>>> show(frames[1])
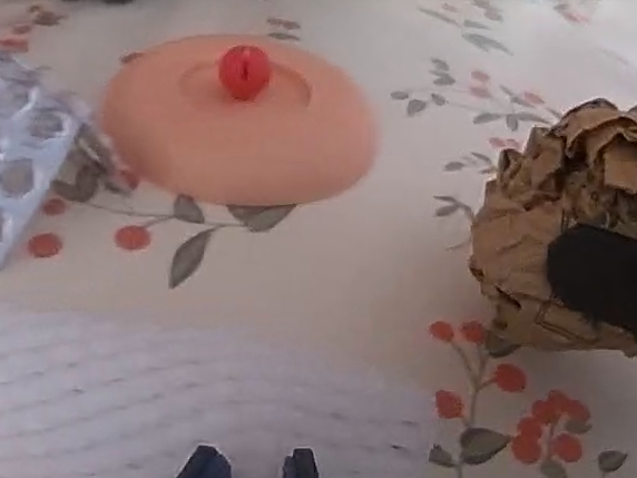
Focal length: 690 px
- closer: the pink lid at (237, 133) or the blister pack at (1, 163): blister pack
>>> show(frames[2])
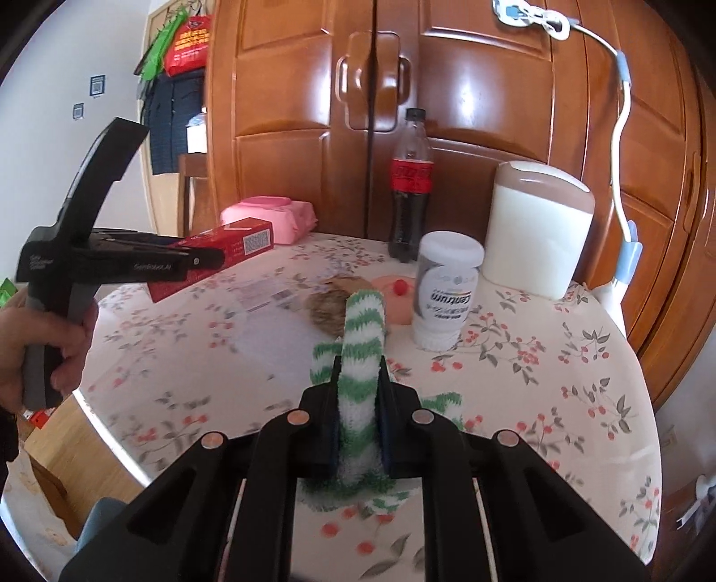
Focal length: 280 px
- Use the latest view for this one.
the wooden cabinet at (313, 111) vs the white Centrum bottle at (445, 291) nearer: white Centrum bottle
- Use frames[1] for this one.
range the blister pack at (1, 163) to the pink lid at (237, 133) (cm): 7.7
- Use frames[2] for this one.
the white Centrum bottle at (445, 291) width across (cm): 5.5
